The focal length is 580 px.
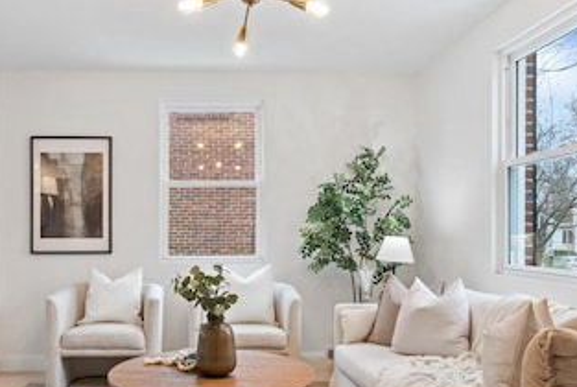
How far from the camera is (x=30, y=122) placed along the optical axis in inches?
202

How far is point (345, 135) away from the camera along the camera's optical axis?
549 cm

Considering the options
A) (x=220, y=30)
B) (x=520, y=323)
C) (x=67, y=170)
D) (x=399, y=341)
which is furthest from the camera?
(x=67, y=170)

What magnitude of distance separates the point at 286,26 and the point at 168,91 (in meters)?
1.48

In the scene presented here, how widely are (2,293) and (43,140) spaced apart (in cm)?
141

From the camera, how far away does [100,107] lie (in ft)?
17.2

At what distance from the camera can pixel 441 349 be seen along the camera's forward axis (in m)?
3.44

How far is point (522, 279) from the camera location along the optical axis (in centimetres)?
371

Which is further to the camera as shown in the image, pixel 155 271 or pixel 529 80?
pixel 155 271

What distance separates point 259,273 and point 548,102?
2409mm

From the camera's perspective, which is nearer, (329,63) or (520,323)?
(520,323)

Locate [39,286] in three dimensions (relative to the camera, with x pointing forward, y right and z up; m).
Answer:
(4.98, -2.23, -0.83)

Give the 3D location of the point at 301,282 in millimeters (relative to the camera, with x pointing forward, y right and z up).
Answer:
(5297, 105, -827)

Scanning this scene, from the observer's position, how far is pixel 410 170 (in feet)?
18.2

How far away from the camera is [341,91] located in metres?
5.52

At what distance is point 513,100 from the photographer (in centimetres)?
412

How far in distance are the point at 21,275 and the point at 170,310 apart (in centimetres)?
138

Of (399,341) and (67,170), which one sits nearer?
(399,341)

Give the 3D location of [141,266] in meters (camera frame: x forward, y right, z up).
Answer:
(5.11, -1.33, -0.66)

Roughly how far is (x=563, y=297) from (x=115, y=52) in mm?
3641

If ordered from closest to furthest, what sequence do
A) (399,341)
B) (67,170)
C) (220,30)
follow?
(399,341)
(220,30)
(67,170)

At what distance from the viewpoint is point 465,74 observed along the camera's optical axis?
181 inches

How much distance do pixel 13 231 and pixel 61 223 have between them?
1.42 feet
